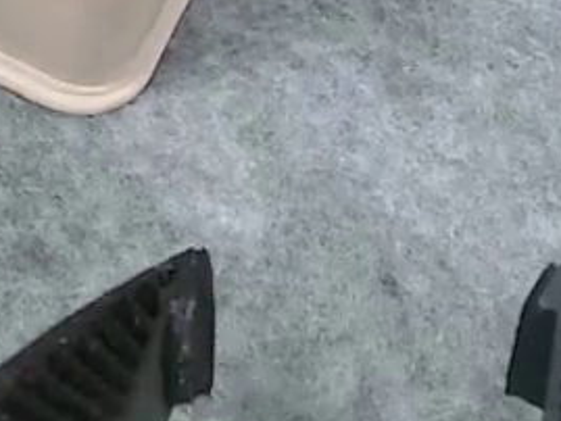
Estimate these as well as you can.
Euclidean the surface at (3, 259)–the surface at (303, 230) ... 0.065 meters.
the surface at (532, 238) depth from viewpoint ... 0.229 meters.
Distance (the surface at (532, 238), the surface at (457, 38)) ... 0.056 meters.
camera distance difference the surface at (549, 57) vs the surface at (303, 230) ... 0.040 meters.
distance the surface at (549, 57) to the surface at (251, 140) ... 0.090 meters.
the surface at (457, 38) depth ... 0.247 meters.
the surface at (238, 288) depth ... 0.204 meters.
